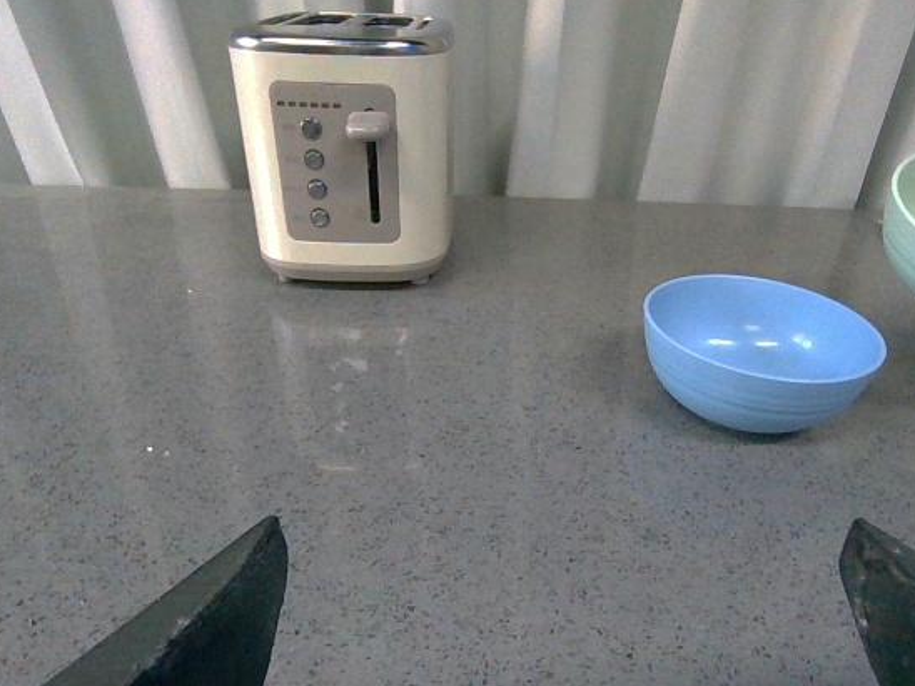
In its own frame, the gripper should go toward the toaster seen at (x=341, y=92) by 11.1 cm to the left and 2.7 cm up.
Distance from the claw tips to the blue bowl seen at (x=757, y=354) is estimated at 38.0 cm.
The estimated depth of the toaster from the camera is 44.4 cm.
